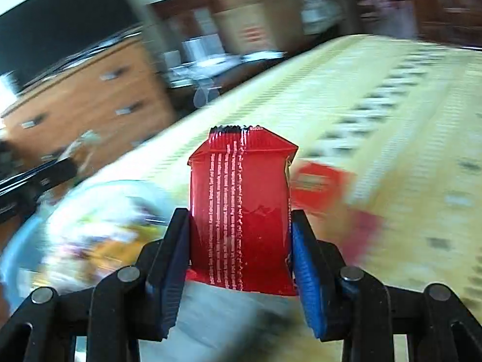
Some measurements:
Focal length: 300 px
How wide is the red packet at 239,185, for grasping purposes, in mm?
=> approximately 38mm
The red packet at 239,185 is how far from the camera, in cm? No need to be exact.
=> approximately 11cm
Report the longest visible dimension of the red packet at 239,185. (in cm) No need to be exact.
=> approximately 6cm
